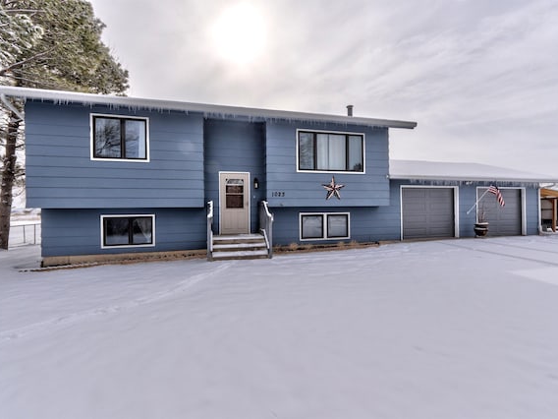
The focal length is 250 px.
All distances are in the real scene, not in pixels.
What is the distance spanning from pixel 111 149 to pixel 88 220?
214cm

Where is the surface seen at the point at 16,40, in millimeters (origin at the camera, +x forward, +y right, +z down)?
(7332, -7461, -4788)

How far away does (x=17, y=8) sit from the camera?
772 cm

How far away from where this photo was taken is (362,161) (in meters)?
9.02

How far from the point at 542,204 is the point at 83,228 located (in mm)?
24726

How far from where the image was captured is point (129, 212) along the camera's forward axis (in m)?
7.64

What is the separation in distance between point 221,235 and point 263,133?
375cm

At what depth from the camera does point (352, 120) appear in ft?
27.7

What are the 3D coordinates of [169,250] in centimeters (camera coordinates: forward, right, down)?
(788, -339, 126)

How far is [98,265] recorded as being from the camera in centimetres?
706

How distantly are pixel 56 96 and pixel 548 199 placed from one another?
23003 millimetres

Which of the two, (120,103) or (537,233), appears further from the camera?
(537,233)

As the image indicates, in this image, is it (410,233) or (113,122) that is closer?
(113,122)

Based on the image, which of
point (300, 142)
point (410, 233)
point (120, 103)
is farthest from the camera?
point (410, 233)

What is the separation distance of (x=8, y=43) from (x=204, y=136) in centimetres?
530

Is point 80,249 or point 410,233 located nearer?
point 80,249

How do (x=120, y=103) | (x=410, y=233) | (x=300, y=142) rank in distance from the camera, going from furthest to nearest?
(x=410, y=233) > (x=300, y=142) > (x=120, y=103)

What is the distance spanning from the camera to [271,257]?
7511 mm

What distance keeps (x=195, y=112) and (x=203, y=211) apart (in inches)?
119

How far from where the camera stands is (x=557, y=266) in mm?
6068

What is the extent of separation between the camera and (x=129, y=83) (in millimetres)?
11737

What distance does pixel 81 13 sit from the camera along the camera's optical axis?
8132mm

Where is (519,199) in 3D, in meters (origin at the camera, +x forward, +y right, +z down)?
(11.65, 11.38, -0.49)
